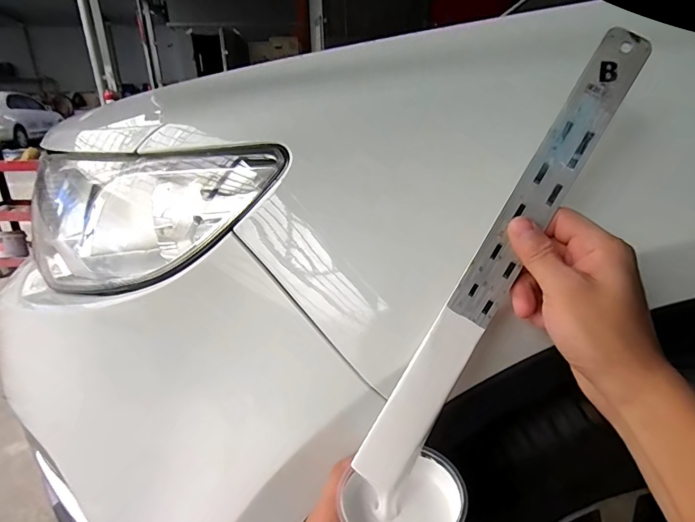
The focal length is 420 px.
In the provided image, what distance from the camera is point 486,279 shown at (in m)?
0.284

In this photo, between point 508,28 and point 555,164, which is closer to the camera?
point 555,164

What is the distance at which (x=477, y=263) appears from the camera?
0.284 m

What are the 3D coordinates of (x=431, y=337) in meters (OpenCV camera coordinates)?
(0.058, 0.053, 0.289)

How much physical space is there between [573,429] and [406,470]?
0.227m

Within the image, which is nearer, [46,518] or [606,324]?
[606,324]

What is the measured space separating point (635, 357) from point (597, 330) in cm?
2.2

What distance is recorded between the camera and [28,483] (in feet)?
3.938

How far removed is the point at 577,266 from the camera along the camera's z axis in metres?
0.256

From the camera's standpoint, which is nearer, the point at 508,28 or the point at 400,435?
the point at 400,435

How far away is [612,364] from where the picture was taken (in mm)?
224

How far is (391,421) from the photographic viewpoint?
0.292m

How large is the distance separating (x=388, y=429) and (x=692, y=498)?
0.165 meters

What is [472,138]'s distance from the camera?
0.530 m

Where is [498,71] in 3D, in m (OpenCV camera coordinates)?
(0.178, -0.223, 0.491)

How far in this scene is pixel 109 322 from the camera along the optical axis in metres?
0.533

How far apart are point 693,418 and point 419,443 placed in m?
0.155

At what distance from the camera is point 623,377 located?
0.725 ft

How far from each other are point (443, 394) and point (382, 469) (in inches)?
2.70

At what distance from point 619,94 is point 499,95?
0.249m

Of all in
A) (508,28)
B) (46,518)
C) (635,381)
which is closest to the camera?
(635,381)

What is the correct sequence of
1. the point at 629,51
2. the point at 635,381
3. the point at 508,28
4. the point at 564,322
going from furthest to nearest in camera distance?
the point at 508,28, the point at 629,51, the point at 564,322, the point at 635,381

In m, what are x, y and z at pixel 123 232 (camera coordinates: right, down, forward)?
(-0.272, -0.035, 0.506)
